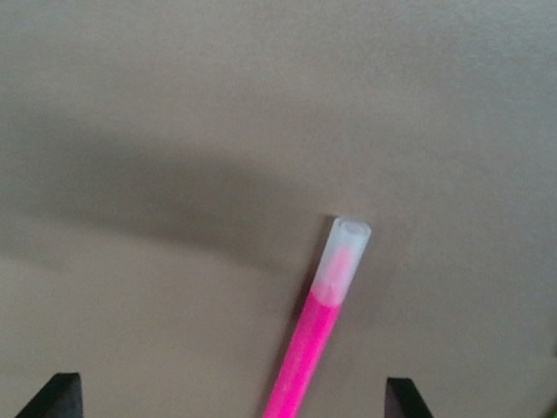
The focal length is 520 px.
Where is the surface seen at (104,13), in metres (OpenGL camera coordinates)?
(-0.060, 0.066, -0.174)

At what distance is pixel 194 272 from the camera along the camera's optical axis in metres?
0.226

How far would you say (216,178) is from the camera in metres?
0.204

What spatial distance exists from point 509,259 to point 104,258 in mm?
175

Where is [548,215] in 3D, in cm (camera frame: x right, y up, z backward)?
(11.0, -0.3, -21.1)

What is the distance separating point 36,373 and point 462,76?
0.240 m

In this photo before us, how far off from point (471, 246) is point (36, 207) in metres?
0.183

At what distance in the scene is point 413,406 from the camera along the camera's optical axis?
0.130 metres

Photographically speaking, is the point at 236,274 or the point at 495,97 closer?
the point at 495,97

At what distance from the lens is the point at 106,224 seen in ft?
0.702

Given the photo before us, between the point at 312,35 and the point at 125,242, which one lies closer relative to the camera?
the point at 312,35

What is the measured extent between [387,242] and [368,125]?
53mm

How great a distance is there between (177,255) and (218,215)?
0.089ft

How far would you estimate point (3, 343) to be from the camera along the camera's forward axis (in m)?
0.246

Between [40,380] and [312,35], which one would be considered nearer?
[312,35]

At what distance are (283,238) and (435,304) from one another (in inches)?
3.05

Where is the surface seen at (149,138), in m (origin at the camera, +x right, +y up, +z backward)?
(-0.049, 0.027, -0.196)

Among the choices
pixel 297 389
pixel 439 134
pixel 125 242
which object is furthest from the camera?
pixel 297 389

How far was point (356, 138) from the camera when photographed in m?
0.195

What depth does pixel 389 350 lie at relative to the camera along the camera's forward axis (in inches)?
9.74

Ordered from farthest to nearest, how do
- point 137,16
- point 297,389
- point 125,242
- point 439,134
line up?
point 297,389 > point 125,242 > point 439,134 > point 137,16

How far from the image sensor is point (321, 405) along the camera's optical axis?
266 mm

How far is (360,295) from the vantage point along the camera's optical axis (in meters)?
0.231
